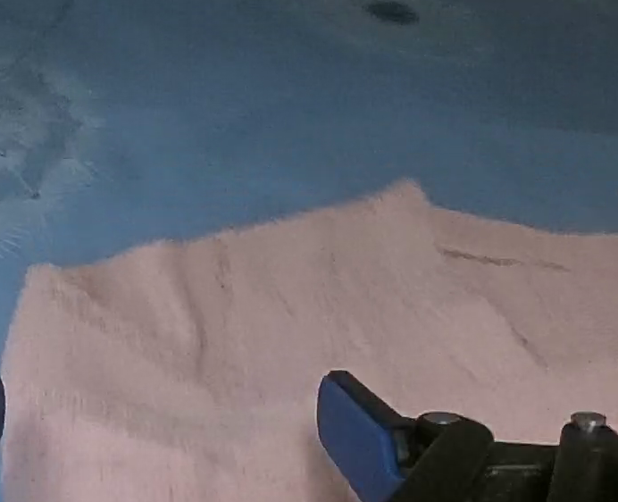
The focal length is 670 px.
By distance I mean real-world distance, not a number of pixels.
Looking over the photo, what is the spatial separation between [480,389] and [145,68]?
26.9 centimetres

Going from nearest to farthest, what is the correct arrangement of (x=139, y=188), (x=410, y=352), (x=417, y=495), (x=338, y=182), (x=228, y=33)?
(x=417, y=495)
(x=410, y=352)
(x=139, y=188)
(x=338, y=182)
(x=228, y=33)

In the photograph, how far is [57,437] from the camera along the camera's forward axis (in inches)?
6.57

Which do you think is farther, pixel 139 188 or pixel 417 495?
pixel 139 188

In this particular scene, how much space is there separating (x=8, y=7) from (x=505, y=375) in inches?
15.74

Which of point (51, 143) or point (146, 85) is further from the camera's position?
point (146, 85)

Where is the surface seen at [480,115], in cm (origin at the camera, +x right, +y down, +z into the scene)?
(11.3, -8.5, 41.9)

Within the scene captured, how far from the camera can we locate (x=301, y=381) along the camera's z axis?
23.8cm

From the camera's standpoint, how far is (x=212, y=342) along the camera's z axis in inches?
9.50

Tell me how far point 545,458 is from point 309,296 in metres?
0.17

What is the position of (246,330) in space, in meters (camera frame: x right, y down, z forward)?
(-0.023, 0.030, 0.248)

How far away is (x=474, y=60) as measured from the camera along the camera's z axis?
1.621 feet

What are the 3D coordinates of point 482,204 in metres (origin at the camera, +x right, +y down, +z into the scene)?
(0.093, -0.024, 0.348)

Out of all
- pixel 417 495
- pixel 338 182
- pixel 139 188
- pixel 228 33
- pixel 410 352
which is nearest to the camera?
pixel 417 495

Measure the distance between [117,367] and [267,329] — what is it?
0.07 meters

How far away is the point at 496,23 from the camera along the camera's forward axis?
56.1cm

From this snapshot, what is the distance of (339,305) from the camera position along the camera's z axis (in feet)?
0.88

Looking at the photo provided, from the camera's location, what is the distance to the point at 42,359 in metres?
0.19

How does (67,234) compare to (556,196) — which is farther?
(556,196)

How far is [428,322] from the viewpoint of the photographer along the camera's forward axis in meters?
0.27

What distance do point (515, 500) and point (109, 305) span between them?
0.543 feet

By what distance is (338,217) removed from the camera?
29.5cm

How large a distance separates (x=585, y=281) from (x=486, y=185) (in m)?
0.08
